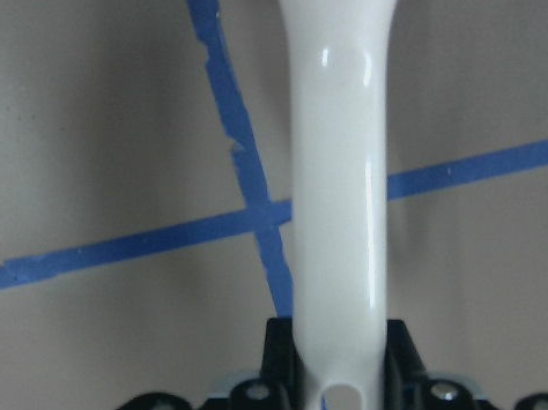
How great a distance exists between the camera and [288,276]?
0.215 metres

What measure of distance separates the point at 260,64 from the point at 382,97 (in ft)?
0.200

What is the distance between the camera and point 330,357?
0.134m

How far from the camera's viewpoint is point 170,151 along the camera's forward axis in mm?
197

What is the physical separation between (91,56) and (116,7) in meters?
0.018

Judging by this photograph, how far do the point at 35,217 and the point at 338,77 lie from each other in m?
0.134

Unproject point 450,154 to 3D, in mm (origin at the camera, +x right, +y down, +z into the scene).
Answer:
(64, -19, 195)

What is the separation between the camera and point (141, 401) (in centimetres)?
10.5

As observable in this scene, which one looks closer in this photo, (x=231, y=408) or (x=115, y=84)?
(x=231, y=408)

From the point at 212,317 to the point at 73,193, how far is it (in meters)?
0.072

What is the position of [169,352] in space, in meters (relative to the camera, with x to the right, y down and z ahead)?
(-0.044, 0.063, 0.229)

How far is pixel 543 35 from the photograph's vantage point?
18.0 cm

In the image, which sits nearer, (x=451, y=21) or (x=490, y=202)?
(x=451, y=21)

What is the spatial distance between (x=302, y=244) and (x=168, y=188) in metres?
0.081

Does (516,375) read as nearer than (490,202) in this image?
No

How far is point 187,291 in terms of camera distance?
0.218 meters

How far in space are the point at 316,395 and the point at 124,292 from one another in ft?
0.363

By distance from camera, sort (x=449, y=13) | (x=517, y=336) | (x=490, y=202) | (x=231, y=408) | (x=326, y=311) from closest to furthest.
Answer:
(x=231, y=408) < (x=326, y=311) < (x=449, y=13) < (x=490, y=202) < (x=517, y=336)

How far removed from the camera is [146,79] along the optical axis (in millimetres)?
188

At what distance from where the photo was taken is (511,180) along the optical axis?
199 millimetres

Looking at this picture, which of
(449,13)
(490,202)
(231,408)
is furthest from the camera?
(490,202)

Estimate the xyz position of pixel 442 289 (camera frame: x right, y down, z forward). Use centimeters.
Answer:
(6.8, 3.4, 21.6)

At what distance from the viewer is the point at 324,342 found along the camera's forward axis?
0.441 feet
